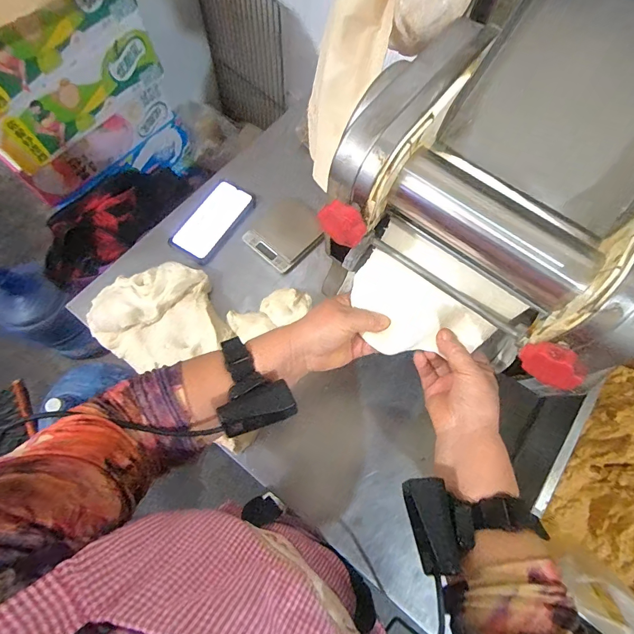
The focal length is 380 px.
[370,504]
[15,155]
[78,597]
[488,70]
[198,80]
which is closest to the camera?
[78,597]

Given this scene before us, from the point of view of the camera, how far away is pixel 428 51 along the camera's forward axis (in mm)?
352

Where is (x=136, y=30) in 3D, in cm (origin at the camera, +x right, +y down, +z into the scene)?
(-34.8, -55.1, 72.4)

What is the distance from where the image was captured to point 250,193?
708 mm

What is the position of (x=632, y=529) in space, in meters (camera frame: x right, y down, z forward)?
(0.371, 0.250, 0.443)

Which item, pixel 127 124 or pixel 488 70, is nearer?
pixel 488 70

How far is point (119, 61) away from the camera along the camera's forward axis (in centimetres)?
73.2

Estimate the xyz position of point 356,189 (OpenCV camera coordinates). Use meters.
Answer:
(0.035, -0.112, 0.333)

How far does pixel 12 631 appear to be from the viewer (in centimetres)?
16.8

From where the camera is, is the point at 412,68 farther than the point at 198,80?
No

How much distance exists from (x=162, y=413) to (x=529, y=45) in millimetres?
483

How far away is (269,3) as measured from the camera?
92.0 centimetres

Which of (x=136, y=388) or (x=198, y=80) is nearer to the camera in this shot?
(x=136, y=388)

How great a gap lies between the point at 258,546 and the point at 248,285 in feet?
1.407

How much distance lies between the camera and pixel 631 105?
13.28 inches

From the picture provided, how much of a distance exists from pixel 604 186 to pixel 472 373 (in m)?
0.208

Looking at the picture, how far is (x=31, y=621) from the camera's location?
0.575 ft

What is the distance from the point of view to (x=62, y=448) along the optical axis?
28.1 cm

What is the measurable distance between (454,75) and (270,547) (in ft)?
1.399

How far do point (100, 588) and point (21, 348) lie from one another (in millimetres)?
1280

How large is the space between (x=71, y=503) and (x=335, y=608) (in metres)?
0.206

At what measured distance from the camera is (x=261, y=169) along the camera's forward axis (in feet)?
2.401

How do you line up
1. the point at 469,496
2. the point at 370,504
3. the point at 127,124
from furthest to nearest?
the point at 127,124 > the point at 370,504 > the point at 469,496
